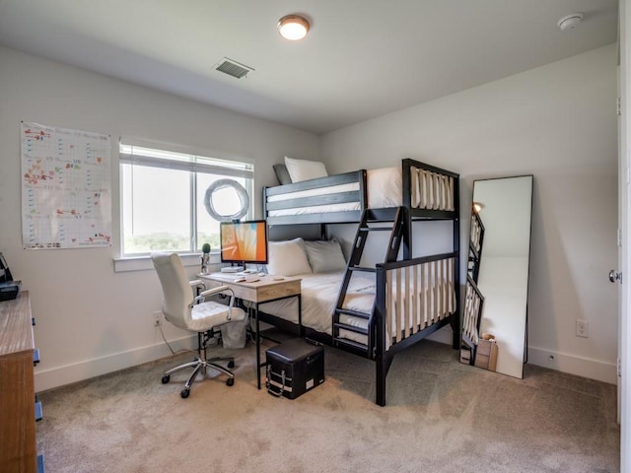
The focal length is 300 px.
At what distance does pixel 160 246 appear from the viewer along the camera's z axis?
9.71ft

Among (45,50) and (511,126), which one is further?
(511,126)

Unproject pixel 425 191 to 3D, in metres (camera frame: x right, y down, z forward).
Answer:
(0.89, -0.37, 2.48)

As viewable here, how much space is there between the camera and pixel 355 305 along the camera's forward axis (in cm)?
224

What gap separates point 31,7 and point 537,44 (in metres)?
3.32

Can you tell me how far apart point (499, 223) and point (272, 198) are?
2.30m

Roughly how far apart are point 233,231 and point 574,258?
2978 millimetres

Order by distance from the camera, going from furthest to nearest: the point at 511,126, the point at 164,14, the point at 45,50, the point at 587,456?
the point at 511,126, the point at 45,50, the point at 164,14, the point at 587,456

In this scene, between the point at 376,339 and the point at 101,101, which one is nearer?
the point at 376,339

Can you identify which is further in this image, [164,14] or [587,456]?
[164,14]

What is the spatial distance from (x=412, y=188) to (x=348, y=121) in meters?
1.90

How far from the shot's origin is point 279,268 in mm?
3271

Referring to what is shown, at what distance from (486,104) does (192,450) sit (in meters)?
3.49

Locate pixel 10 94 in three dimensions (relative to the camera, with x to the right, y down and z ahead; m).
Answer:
(-2.19, -1.02, 2.19)

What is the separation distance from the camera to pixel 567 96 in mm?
2432

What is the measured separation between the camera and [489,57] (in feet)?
7.82

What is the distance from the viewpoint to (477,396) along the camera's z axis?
7.01 feet

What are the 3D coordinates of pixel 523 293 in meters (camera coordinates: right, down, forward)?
(1.72, 0.47, 2.53)

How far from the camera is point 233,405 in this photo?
207 cm

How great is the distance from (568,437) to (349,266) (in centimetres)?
159

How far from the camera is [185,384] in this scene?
2279 millimetres

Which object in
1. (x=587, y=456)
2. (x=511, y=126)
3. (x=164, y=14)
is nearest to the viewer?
(x=587, y=456)

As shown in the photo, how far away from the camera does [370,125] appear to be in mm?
3762
